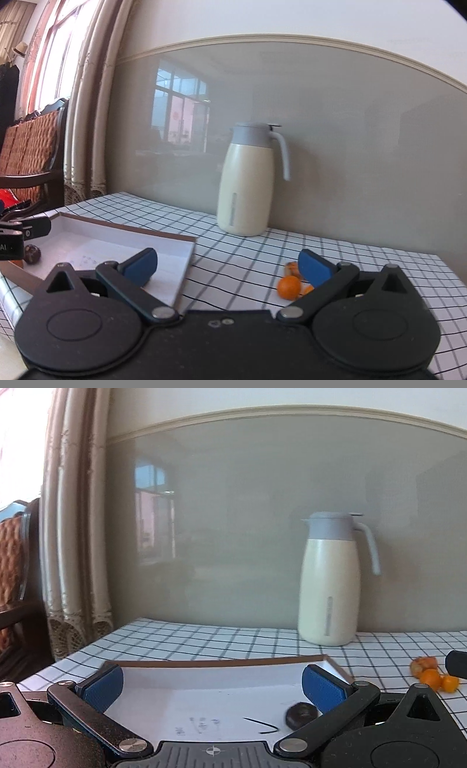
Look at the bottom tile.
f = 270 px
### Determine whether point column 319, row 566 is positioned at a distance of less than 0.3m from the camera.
no

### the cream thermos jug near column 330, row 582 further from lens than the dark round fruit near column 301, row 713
yes

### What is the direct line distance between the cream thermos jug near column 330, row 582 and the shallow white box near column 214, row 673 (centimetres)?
~29.7cm

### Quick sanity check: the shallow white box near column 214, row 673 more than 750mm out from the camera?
no

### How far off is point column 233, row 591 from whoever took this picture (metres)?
~0.695m

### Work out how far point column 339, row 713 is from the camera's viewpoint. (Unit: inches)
~2.9in

